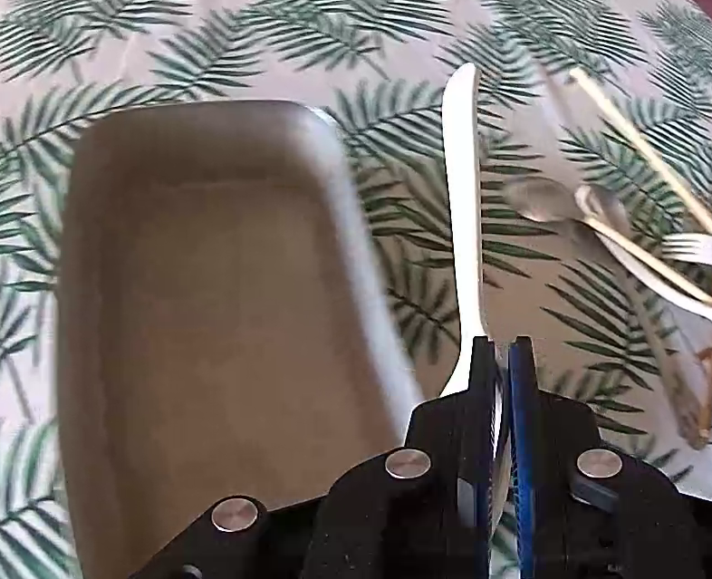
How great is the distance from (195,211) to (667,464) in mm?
260

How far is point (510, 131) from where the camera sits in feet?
1.126

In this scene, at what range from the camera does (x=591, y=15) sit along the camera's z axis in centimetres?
46.5

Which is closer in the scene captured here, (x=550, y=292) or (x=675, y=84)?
(x=550, y=292)

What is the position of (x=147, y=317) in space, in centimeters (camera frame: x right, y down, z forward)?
(-9.4, 1.4, 23.8)

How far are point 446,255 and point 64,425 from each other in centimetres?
19.7

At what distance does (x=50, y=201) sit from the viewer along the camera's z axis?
0.261 meters

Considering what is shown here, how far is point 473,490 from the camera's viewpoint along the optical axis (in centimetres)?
8.0

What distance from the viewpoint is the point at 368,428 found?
8.97 inches

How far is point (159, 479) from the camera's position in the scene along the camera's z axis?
204 millimetres

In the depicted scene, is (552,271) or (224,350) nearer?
(224,350)

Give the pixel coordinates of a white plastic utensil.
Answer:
[463, 206]

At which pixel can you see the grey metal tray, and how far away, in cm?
(203, 286), 25.0 cm

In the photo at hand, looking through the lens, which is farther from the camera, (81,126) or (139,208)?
(81,126)

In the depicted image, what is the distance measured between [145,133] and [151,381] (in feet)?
0.356

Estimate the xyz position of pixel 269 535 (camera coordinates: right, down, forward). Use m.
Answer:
(-0.014, 0.036, 0.076)

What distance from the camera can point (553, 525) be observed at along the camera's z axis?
0.072 meters

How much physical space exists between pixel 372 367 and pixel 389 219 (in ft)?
0.279

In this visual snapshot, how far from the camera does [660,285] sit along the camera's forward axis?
281 mm
